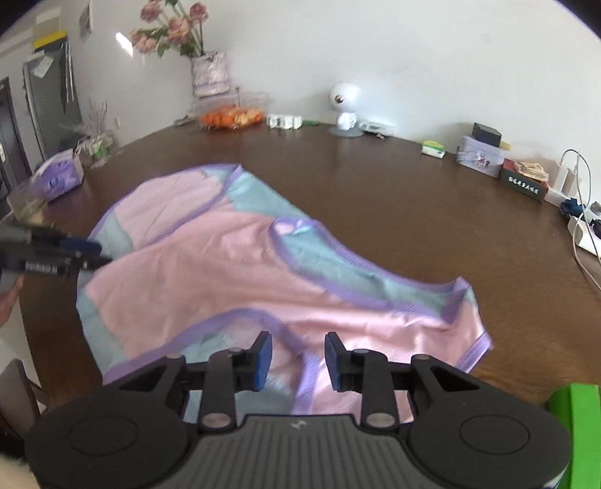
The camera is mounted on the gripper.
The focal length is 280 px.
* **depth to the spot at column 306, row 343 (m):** 0.197
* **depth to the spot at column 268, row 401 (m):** 0.172
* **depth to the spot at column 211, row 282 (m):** 0.249
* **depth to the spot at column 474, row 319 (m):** 0.189
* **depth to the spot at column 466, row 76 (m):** 0.410
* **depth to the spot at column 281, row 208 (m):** 0.338
